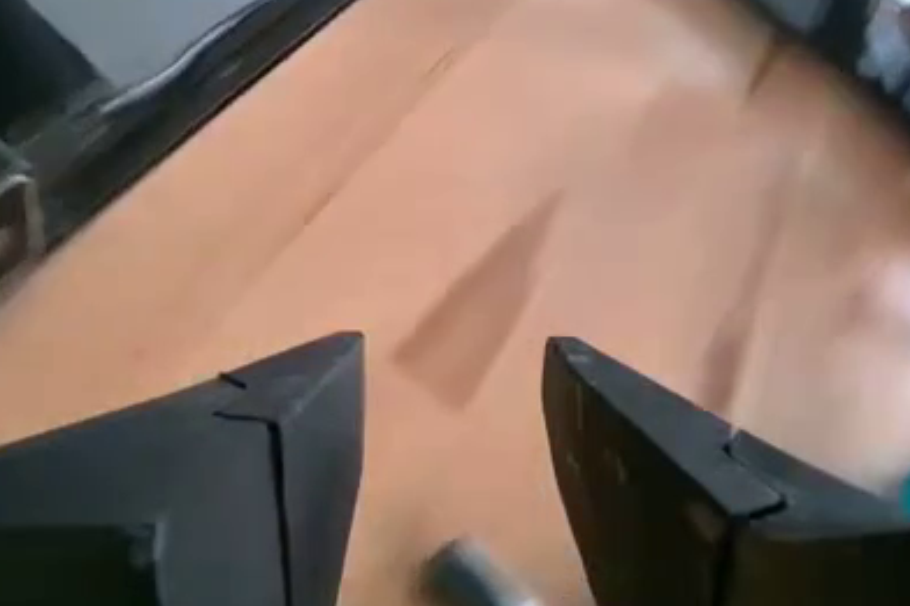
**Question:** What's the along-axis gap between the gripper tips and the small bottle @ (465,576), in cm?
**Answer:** 6.8 cm

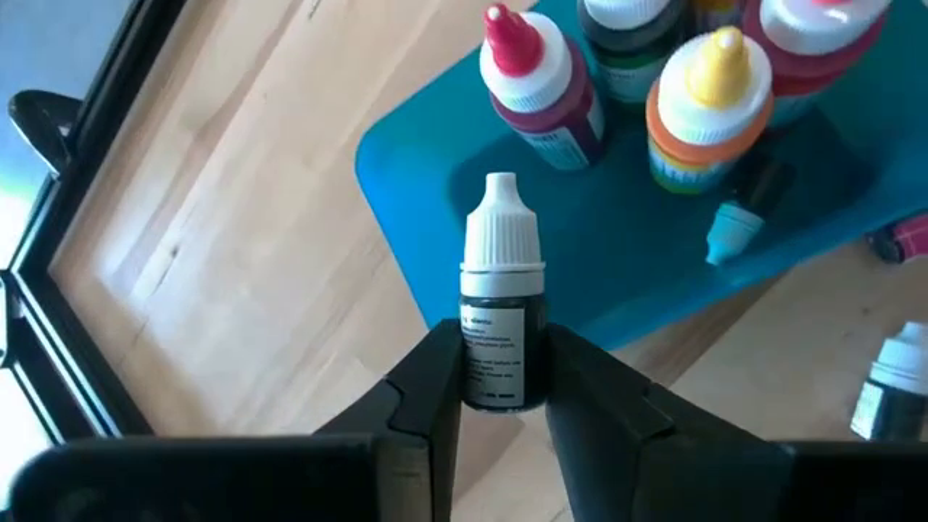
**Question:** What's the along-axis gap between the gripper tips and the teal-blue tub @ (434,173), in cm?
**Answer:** 9.6 cm

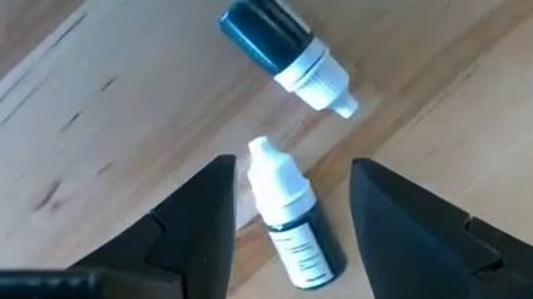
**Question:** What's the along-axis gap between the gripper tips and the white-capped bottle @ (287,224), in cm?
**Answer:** 2.5 cm

